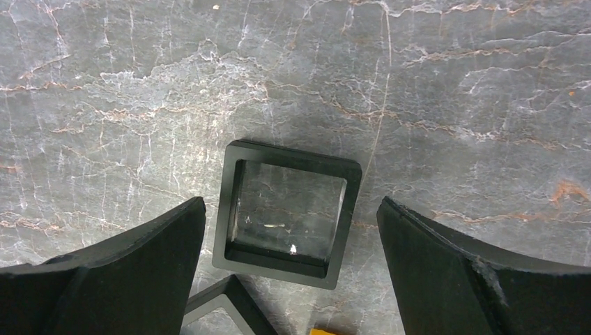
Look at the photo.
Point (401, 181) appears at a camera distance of 166 mm.
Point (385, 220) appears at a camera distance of 137 mm.
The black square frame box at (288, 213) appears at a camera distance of 176 mm.
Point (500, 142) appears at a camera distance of 156 mm.
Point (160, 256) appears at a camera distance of 99 mm.
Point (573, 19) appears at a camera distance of 142 mm.
